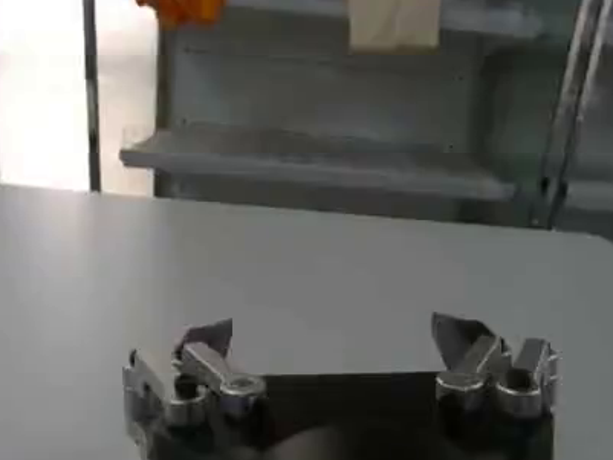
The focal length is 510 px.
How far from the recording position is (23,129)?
177.2cm

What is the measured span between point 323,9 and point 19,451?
101.3cm

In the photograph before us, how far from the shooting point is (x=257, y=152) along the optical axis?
48.62 inches

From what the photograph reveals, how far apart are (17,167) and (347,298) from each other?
1.78 m

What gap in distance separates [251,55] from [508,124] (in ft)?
2.50

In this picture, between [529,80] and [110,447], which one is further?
[529,80]

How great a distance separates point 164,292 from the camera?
15.57 inches

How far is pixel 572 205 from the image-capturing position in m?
1.16

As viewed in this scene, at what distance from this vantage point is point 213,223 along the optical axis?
1.798ft

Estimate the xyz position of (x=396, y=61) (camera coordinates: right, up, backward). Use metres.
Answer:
(0.259, 0.480, -1.432)

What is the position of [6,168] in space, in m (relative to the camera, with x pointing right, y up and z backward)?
(-1.063, 0.218, -1.821)

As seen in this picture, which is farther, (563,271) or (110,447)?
(563,271)

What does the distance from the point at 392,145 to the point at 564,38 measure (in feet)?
1.79

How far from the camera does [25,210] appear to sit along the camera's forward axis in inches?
21.27

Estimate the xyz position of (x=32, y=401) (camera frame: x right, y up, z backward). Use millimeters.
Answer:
(-143, -90, -270)

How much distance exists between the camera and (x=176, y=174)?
1.53 m

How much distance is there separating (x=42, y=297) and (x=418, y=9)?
949mm

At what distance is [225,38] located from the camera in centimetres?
143.5

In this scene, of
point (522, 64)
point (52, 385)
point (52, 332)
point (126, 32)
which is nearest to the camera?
point (52, 385)

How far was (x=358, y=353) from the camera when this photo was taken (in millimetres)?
339

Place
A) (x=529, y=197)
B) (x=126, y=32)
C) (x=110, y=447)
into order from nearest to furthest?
(x=110, y=447), (x=529, y=197), (x=126, y=32)

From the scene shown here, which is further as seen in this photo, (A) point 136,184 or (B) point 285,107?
(A) point 136,184

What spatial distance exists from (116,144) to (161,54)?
1.278 feet
